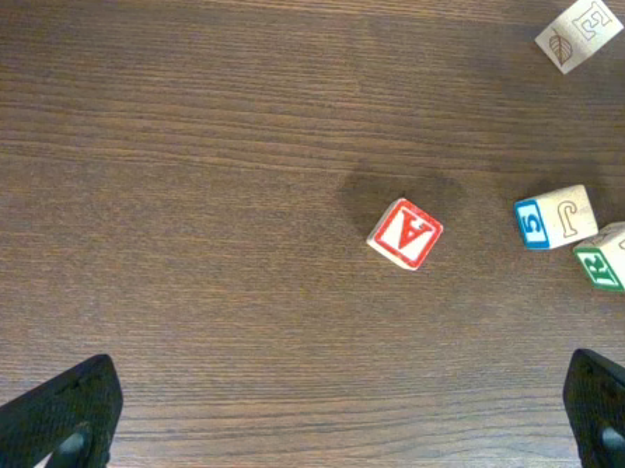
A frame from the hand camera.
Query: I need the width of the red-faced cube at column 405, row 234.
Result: Roughly 3.2 cm
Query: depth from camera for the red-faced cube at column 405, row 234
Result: Roughly 25.2 cm
